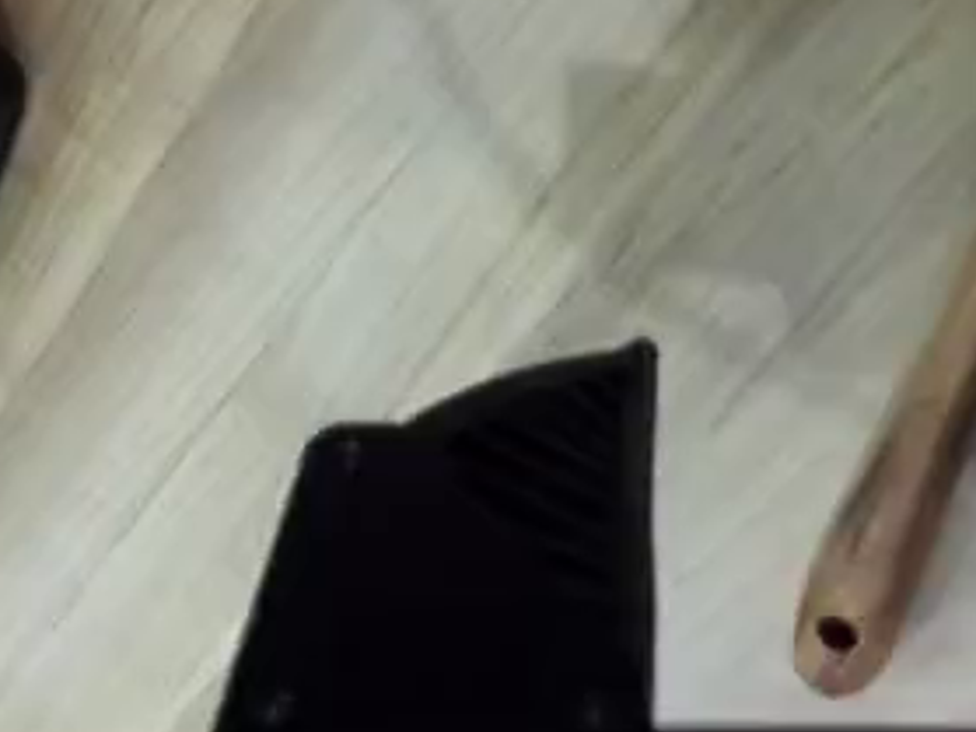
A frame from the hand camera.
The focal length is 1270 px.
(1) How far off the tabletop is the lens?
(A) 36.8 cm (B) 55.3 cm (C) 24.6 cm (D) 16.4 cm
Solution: C
